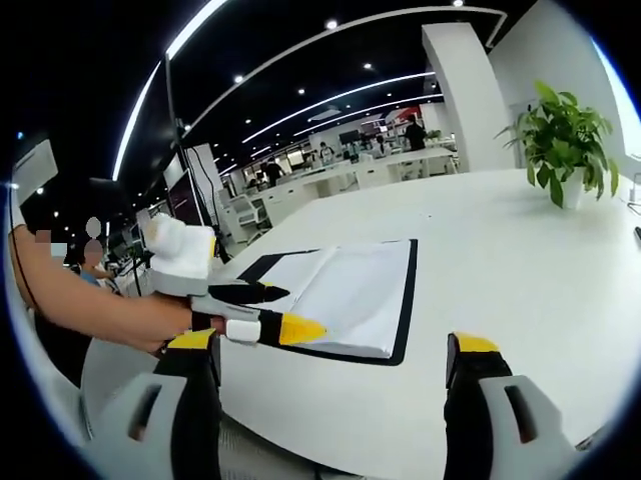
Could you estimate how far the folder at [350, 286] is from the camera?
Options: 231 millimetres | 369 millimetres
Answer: 369 millimetres
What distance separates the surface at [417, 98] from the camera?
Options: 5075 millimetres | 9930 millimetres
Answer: 5075 millimetres
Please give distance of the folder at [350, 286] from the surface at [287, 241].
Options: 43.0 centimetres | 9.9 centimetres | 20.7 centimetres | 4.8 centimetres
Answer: 43.0 centimetres
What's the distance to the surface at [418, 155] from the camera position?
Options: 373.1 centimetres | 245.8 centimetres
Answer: 245.8 centimetres
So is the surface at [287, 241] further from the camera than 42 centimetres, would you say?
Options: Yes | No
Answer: Yes
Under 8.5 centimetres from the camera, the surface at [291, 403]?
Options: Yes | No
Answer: No
